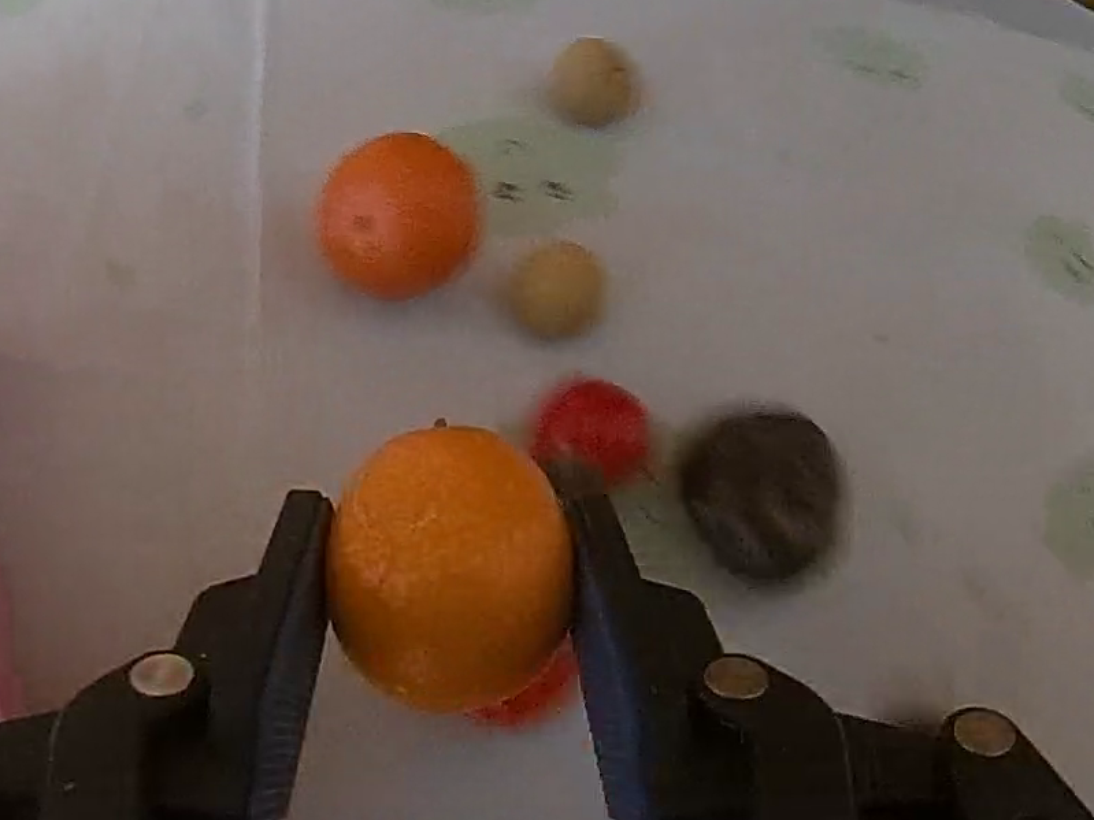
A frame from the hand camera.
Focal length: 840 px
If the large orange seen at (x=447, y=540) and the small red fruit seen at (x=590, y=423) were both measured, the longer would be the large orange.
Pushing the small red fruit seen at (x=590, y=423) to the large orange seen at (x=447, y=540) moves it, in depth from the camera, closer
